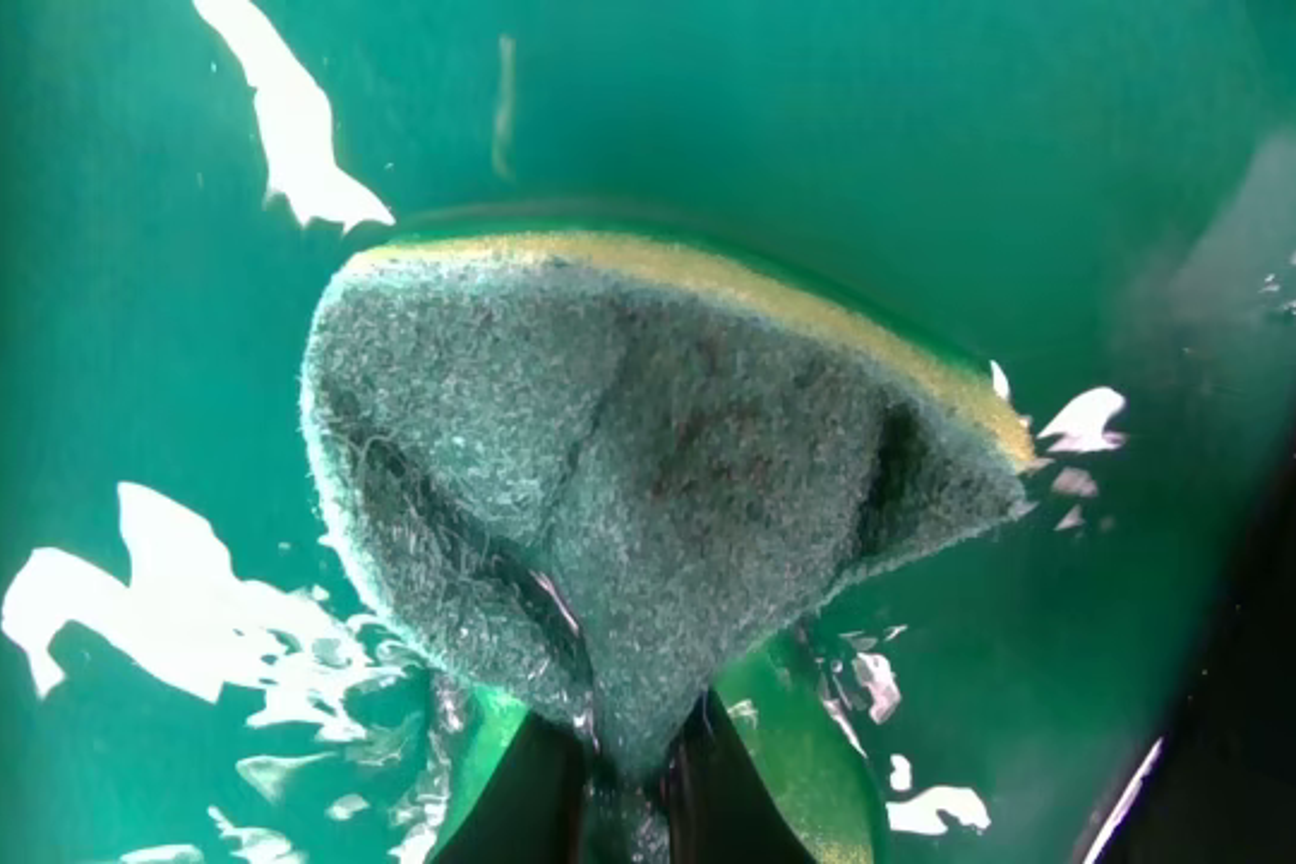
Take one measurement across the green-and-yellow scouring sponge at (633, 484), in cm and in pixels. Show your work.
Actual size ≈ 5.0 cm
Opposite edges: (531, 703), (738, 262)
Apparent size = √((738 - 531)² + (703 - 262)²) = 487 px
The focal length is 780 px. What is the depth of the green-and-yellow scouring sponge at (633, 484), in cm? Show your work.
Distance from the camera = focal length · actual size / apparent size = 780 · 5.0 / 487 = 8.0 cm
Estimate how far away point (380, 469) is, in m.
0.08
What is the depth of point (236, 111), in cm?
8.0
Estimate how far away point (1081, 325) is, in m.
0.09
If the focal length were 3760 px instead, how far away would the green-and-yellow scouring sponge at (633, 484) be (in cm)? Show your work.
Distance from the camera = focal length · actual size / apparent size = 3760 · 5.0 / 487 = 38.6 cm
